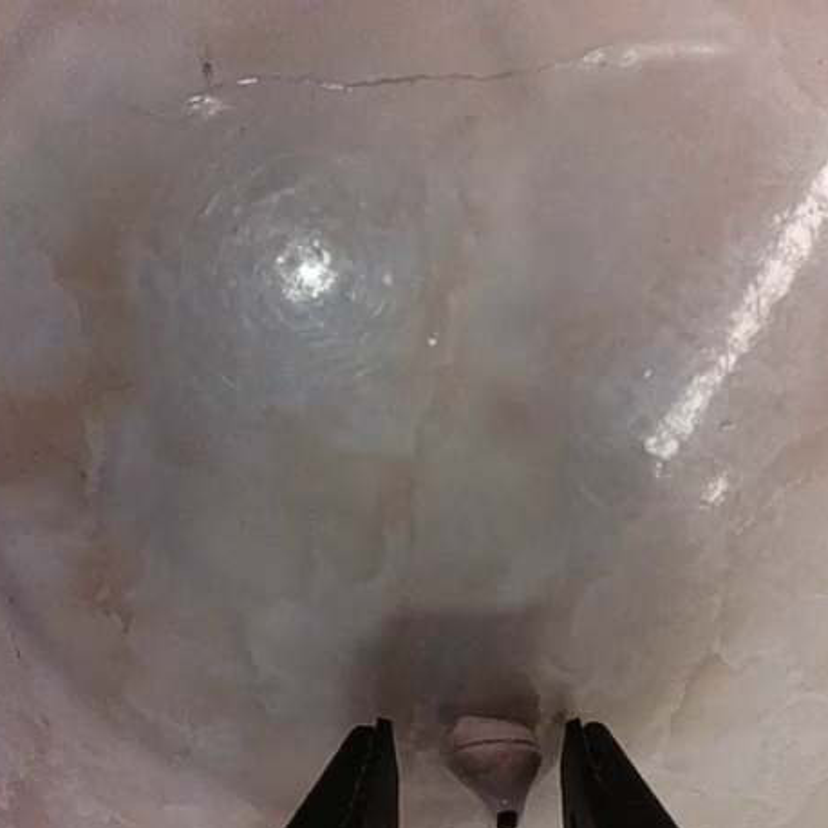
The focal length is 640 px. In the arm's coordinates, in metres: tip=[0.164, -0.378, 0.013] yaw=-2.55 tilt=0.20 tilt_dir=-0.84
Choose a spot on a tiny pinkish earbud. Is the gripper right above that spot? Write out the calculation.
Tiny pinkish earbud: at (492, 760)
Going straight down, the gripper lands at: (478, 750)
Gap right in the image ≈ 0.003 m
Gap up in the image ≈ 0.001 m
Image right, in the arm's axes = (cos(yaw), sin(yaw)) = (cos(-2.55), sin(-2.55)) = (-0.830, -0.558)
Image up, in the arm's axes = (-sin(yaw), cos(yaw)) = (0.558, -0.830)
Move = gap right · image right + gap up · image up = 0.003 · (-0.830, -0.558) + 0.001 · (0.558, -0.830) = (-0.002, -0.003) m
Target = tip + move = (0.164, -0.378) + (-0.002, -0.003) = (0.162, -0.381) m
Length of the move = √((-0.002)² + (-0.003)²) = 0.004 m
Lined up (within 0.02 m)? 0.004 < 0.02, so yes
